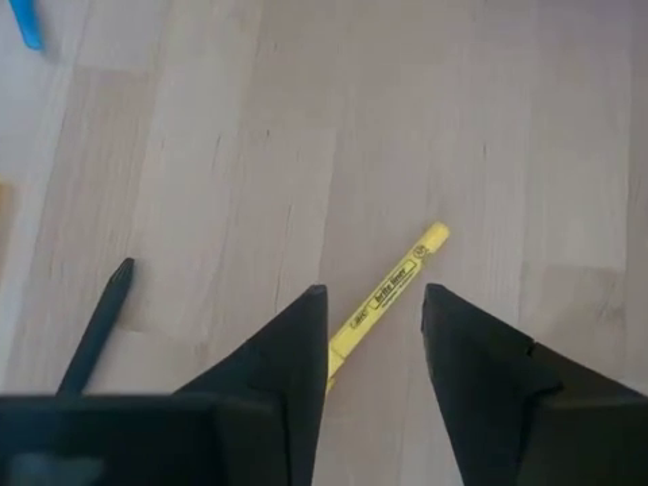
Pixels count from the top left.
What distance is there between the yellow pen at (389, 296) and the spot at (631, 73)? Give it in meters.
roughly 0.163 m
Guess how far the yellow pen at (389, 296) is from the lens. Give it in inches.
roughly 7.7 in
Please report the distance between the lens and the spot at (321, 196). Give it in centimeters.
roughly 21.0 cm
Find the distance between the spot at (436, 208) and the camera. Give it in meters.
roughly 0.206 m
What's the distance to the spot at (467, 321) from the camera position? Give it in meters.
roughly 0.086 m
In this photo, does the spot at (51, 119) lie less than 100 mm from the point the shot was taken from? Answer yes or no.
no
